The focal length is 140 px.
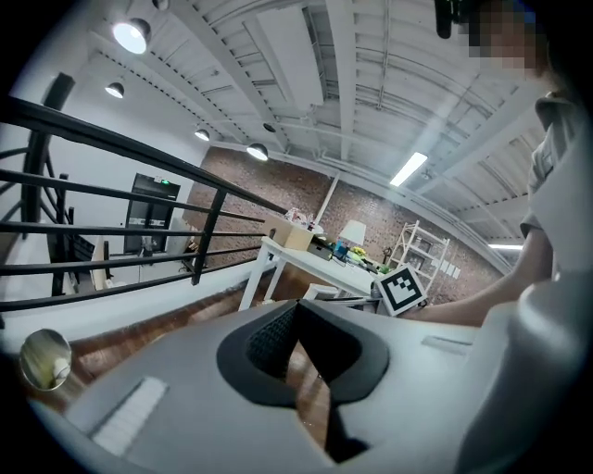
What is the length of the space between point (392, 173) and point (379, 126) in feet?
5.298

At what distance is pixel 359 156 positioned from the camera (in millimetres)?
3178

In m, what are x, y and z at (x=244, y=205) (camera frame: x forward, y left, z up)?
(4.423, 1.738, 0.922)

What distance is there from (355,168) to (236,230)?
156.36 inches

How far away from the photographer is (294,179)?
398.6 cm

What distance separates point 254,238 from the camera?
4276 mm

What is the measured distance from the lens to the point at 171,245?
4.708m

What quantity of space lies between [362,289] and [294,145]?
178.59 inches

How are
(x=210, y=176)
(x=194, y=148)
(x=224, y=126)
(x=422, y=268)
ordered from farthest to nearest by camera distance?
1. (x=194, y=148)
2. (x=224, y=126)
3. (x=422, y=268)
4. (x=210, y=176)

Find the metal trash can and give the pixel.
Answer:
(44,360)

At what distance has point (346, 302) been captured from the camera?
0.231 metres

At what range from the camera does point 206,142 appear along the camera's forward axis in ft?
15.662

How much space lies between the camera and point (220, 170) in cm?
482.3

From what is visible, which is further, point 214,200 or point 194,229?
point 194,229

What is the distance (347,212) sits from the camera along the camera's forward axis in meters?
3.561

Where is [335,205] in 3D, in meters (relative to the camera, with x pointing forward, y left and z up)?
(3.643, -1.043, 0.748)

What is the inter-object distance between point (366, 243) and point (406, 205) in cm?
149.6

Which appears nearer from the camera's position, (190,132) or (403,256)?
(403,256)
